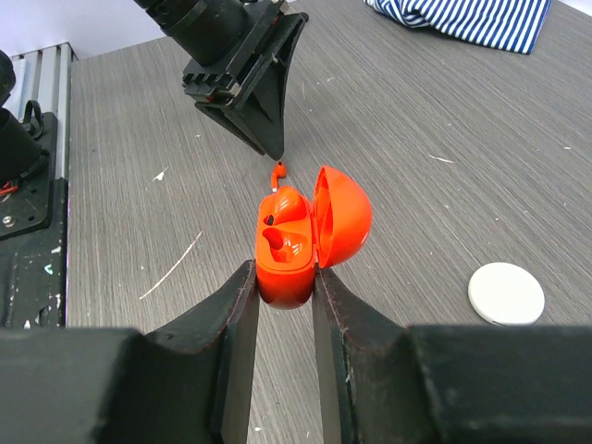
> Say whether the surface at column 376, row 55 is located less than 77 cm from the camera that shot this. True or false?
true
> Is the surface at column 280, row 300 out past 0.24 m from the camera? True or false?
false
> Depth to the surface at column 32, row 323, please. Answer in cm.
about 30.0 cm
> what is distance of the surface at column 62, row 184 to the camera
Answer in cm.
about 39.3 cm
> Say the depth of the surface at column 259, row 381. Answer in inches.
about 10.1 in
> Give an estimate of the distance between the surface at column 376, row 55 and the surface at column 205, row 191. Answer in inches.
about 11.9 in
